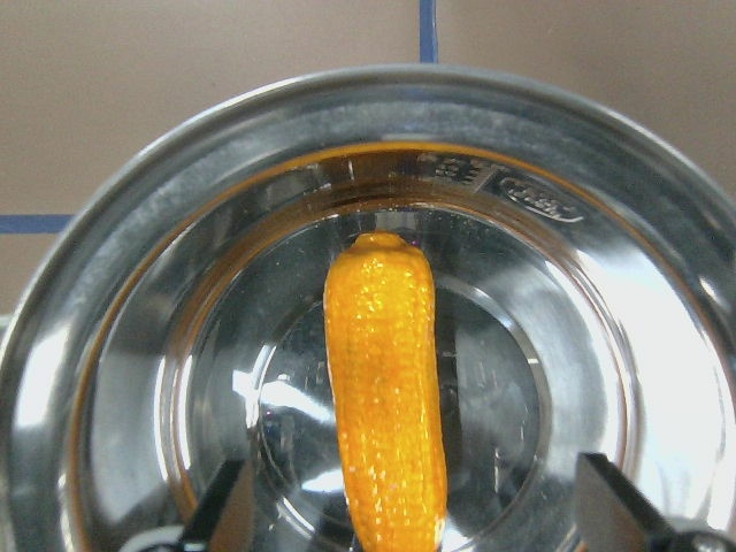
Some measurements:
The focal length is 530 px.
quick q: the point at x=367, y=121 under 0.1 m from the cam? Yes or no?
no

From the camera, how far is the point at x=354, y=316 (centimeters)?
Estimated at 20.7 cm.

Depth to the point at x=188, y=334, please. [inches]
Maybe 8.8 in.

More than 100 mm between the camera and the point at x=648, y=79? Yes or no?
yes

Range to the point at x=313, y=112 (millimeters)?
162 mm or so.

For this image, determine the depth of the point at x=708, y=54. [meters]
Depth: 0.265 m.

